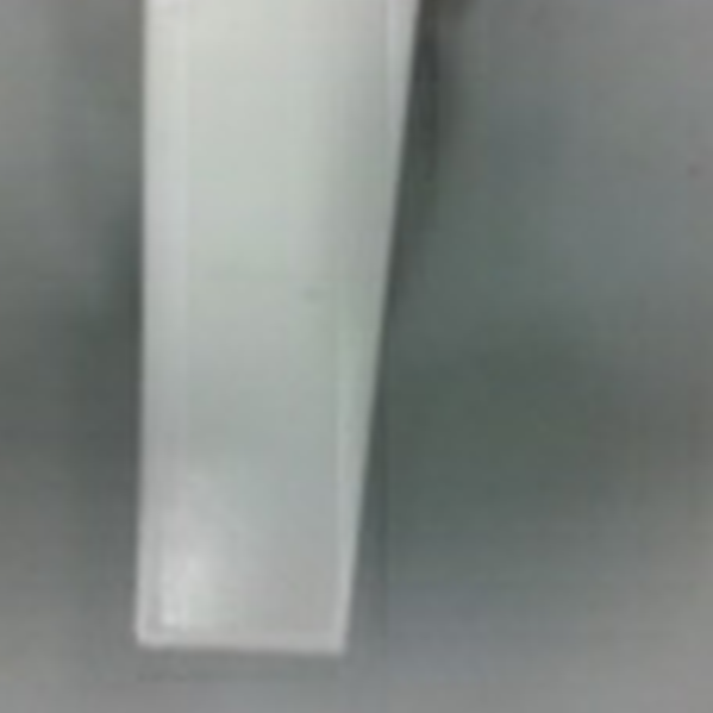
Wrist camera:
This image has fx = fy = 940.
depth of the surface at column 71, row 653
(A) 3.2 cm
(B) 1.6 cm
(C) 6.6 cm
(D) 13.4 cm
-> (D)
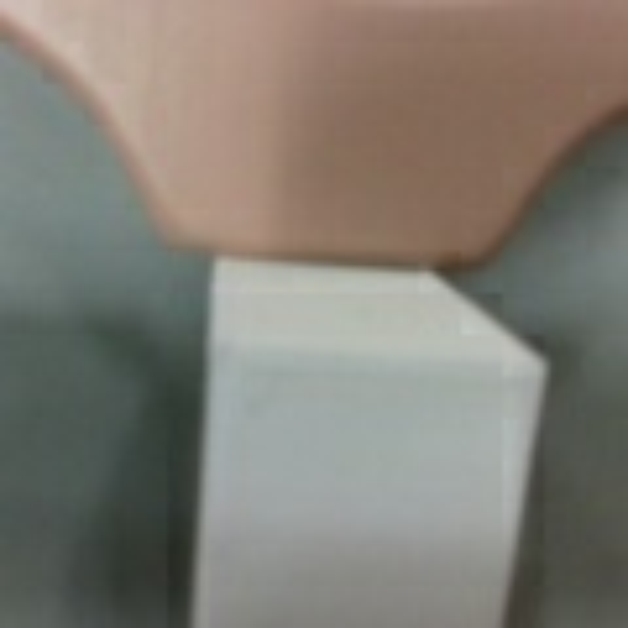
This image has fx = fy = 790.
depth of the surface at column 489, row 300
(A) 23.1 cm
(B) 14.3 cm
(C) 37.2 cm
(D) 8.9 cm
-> (D)
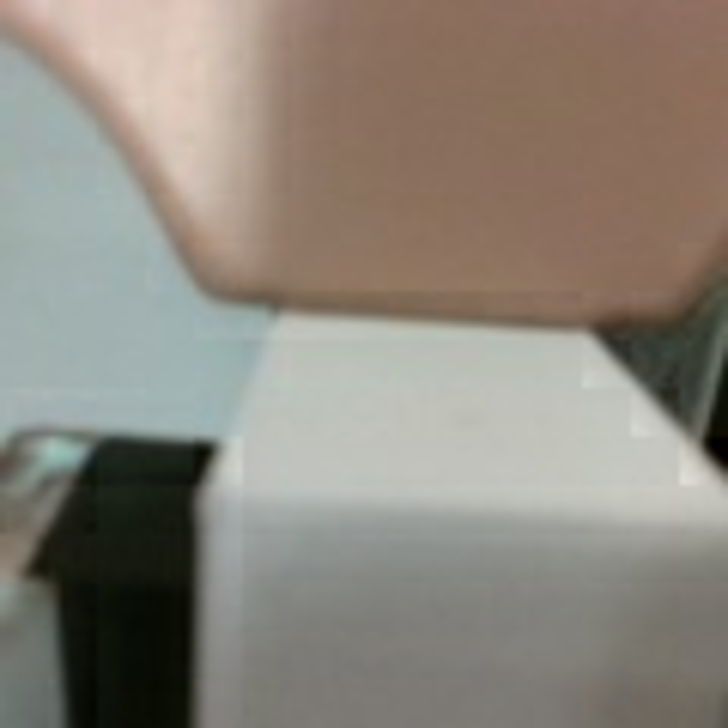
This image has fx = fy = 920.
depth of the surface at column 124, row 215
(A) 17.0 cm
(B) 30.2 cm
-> (B)
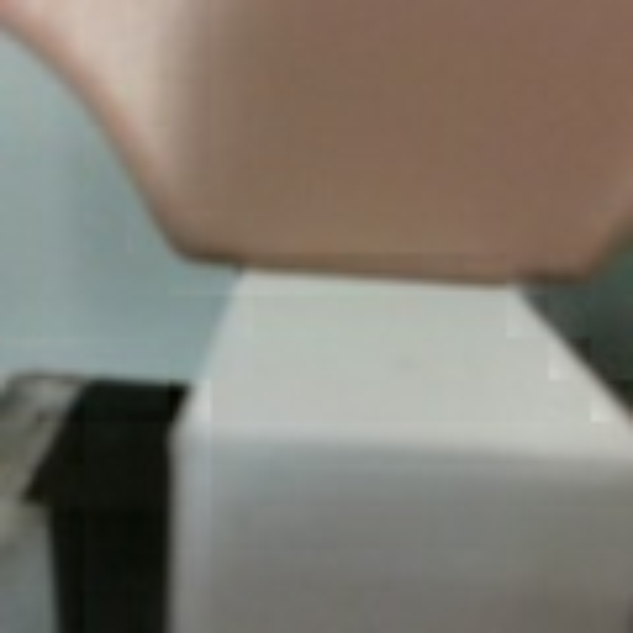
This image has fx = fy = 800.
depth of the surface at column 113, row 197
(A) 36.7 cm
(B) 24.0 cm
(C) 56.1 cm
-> (B)
